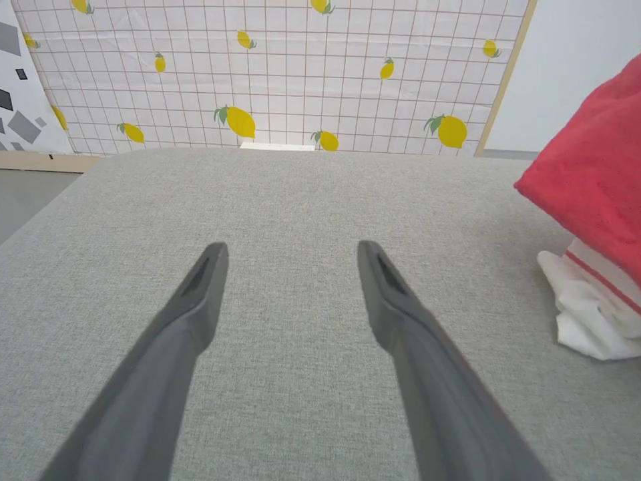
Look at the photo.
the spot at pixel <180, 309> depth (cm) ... 7.6
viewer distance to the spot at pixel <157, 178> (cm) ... 36.8
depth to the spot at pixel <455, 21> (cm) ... 76.4
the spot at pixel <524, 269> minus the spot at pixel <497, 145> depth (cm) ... -88.9
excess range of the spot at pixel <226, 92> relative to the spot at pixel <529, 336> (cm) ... 62.3
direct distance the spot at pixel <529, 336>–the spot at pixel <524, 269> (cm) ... 6.6
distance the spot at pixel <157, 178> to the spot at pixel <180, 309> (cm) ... 34.6
